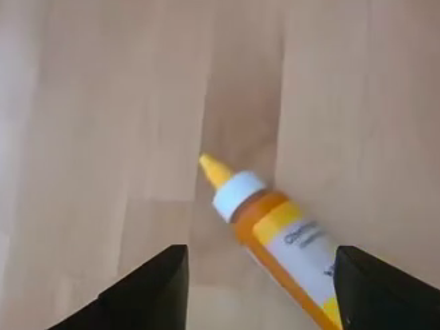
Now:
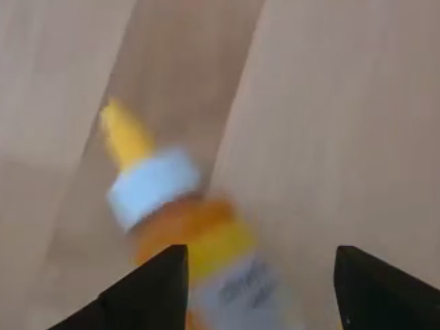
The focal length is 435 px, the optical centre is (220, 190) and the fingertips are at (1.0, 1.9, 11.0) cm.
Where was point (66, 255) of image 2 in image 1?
[198, 249]
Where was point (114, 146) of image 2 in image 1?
[209, 178]
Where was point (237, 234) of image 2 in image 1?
[291, 209]
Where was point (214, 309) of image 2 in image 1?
[283, 251]
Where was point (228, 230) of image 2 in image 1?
[285, 207]
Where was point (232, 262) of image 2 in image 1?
[289, 224]
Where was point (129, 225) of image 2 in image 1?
[228, 219]
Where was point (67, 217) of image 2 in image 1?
[195, 226]
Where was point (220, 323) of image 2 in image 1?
[285, 257]
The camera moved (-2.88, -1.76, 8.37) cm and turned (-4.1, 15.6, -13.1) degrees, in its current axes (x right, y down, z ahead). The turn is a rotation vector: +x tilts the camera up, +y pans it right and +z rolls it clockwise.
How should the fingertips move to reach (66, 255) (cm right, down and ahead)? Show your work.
Match in image 1: (198, 249)
Lens distortion: small
Corrected for the turn = (198, 249) rotated by (4.1, -15.6, 13.1) degrees = (66, 199)
Shift in y = 199 - 255 = -56 px
Pixels from centre = 199 - 190 = 9 px
Depth = (focal length × move down - pixels from centre × move ahead) / shift = (435 × (-1.76) - 9 × 8.37) / (-56) = (-765.6 - 75.33) / (-56) = -840.93 / (-56) = 15.0 cm
Right of the camera = (x - centre x) × depth / focal length = (66 - 220) × 15.0 / 435 = -5.3 cm
Down from the camera = (y - centre y) × depth / focal length = (255 - 190) × 15.0 / 435 = 2.2 cm
Offset = (right, down, depth) - fingertips = (-5.3, 2.2, 15.0) - (1.0, 1.9, 11.0) = (-6.3, 0.3, 4.0) cm
Would the fingertips close on that exact spot? no
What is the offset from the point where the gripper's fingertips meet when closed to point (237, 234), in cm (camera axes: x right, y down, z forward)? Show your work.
Match in image 1: (291, 209)
Lens distortion: small
Corrected for the turn = (291, 209) rotated by (4.1, -15.6, 13.1) degrees = (170, 180)
Shift in x = 170 - 237 = -67 px
Pixels from centre = 170 - 220 = -50 px
Depth = (focal length × move right - pixels from centre × move ahead) / shift = (435 × (-2.88) - (-50) × 8.37) / (-67) = (-1252.8 - (-418.5)) / (-67) = -834.3 / (-67) = 12.5 cm
Right of the camera = (x - centre x) × depth / focal length = (237 - 220) × 12.5 / 435 = 0.5 cm
Down from the camera = (y - centre y) × depth / focal length = (234 - 190) × 12.5 / 435 = 1.3 cm
Offset = (right, down, depth) - fingertips = (0.5, 1.3, 12.5) - (1.0, 1.9, 11.0) = (-0.5, -0.6, 1.5) cm
Would the fingertips close on that exact spot? no
